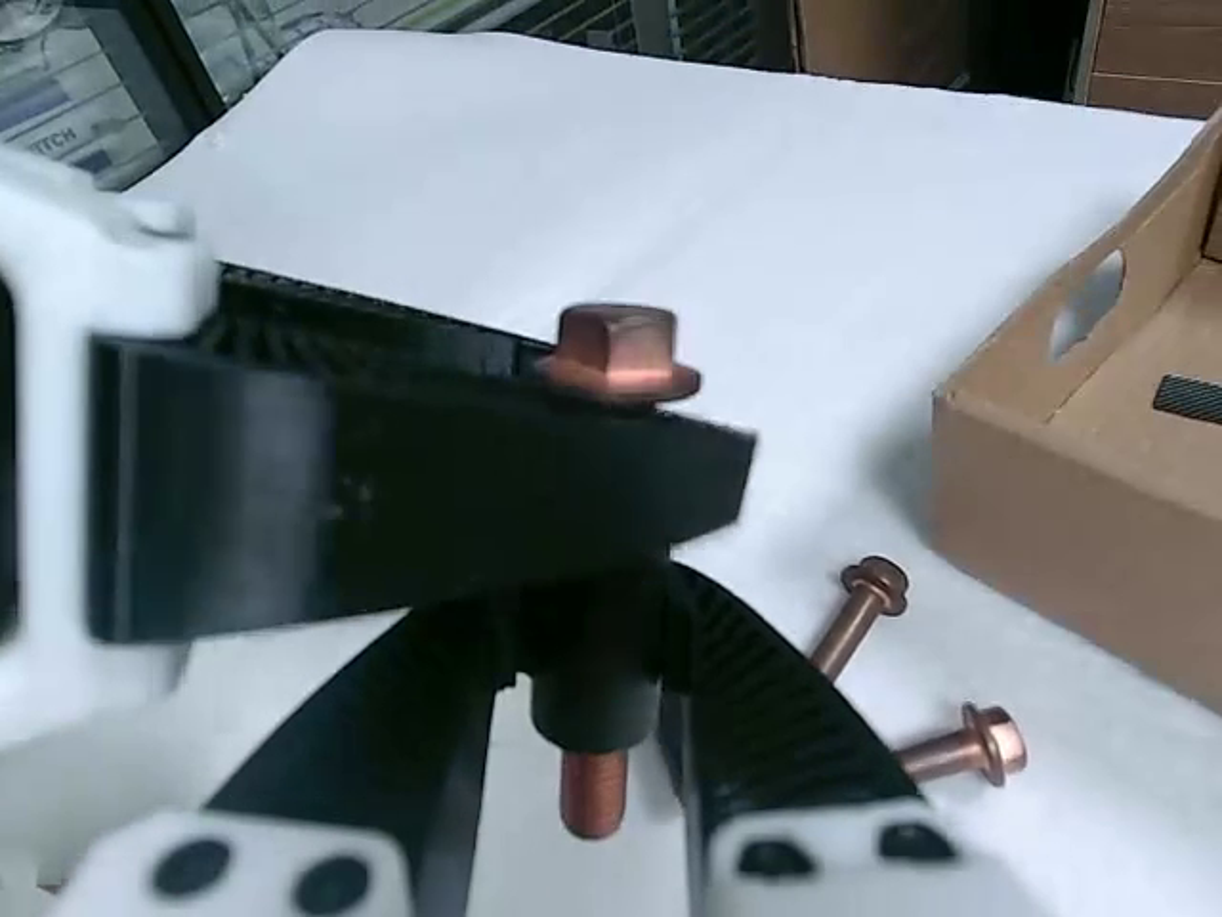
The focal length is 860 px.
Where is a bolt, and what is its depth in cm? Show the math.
Position in the image: (615, 352)
Opposite edges: (617, 304), (617, 404)
Apparent size = 404 - 304 = 100 px
Actual size ≈ 1.2 cm
Distance = focal length · actual size / apparent size = 860 · 1.2 / 100 = 10.3 cm
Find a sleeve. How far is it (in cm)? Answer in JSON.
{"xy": [590, 688], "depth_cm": 12.5}
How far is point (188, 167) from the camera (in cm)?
65.0
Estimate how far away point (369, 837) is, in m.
0.078
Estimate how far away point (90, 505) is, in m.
0.071
